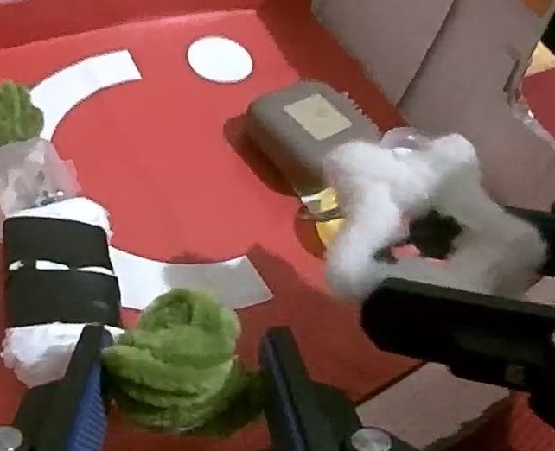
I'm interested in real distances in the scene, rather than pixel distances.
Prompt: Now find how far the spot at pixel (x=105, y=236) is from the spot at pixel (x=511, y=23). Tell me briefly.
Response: Around 18.7 centimetres, point to point.

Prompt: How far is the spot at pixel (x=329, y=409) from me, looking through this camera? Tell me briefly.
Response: 9.2 centimetres.

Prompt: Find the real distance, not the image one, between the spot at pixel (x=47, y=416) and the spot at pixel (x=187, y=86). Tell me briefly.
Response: Straight line: 17.7 centimetres.

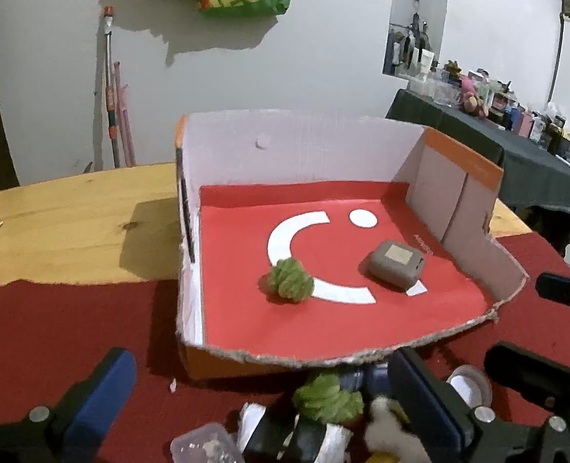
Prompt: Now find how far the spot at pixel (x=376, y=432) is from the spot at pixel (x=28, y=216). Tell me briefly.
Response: Around 45.2 centimetres, point to point.

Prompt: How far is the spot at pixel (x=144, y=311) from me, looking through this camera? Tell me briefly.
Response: 21.0 centimetres.

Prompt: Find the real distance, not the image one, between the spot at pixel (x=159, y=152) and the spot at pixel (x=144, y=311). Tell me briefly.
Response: Straight line: 117.2 centimetres.

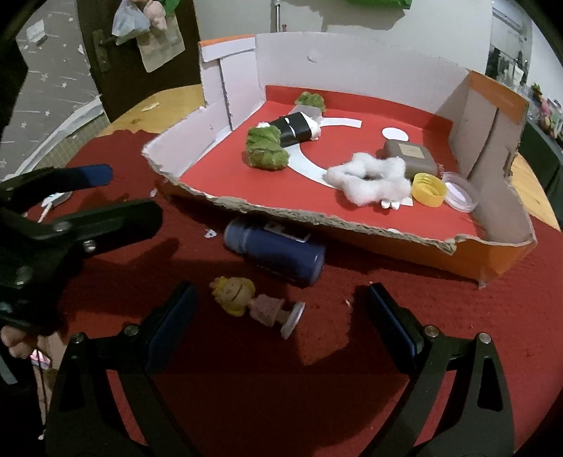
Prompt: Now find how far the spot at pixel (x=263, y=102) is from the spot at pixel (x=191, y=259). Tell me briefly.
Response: Around 24.1 centimetres, point to point.

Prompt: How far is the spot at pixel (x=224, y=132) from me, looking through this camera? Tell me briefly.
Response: 22.4 centimetres.

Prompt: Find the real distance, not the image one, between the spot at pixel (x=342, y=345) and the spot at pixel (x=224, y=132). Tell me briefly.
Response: Straight line: 23.0 centimetres.

